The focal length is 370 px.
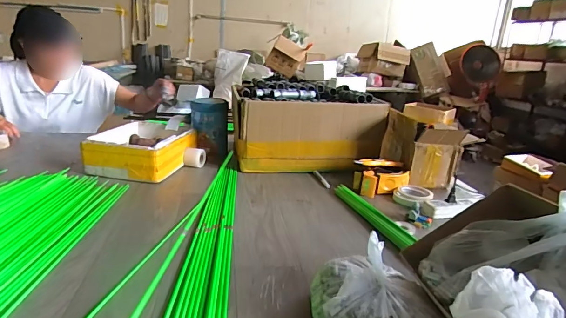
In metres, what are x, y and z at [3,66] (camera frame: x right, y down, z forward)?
(-1.097, -0.365, 1.443)

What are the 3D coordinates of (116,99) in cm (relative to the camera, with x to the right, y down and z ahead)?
(-74.2, -26.7, 164.0)

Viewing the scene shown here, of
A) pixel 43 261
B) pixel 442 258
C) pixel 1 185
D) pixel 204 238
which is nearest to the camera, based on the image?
pixel 442 258

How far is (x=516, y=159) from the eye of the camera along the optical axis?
2305mm

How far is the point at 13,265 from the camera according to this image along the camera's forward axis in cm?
61.5

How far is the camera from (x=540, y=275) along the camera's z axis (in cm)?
44.5

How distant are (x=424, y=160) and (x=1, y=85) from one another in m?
1.596

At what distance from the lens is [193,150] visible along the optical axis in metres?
1.125

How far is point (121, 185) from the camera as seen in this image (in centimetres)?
97.7

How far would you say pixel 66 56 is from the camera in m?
1.463

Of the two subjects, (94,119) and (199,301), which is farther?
(94,119)

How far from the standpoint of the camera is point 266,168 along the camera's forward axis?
112.4 centimetres

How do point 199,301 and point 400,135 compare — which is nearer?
point 199,301

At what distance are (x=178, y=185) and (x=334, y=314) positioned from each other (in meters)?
0.632

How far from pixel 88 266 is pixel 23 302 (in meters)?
0.104

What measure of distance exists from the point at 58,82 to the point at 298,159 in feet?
3.538

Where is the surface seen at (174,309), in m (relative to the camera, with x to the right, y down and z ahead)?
(-0.161, 0.224, 0.548)

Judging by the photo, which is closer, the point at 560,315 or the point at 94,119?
the point at 560,315

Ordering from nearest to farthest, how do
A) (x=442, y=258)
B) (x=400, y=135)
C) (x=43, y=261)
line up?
(x=442, y=258) < (x=43, y=261) < (x=400, y=135)

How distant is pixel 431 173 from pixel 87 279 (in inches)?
34.57

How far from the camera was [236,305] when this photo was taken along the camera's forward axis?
569mm

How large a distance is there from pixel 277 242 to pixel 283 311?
0.206 metres

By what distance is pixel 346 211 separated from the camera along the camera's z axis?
2.956 feet
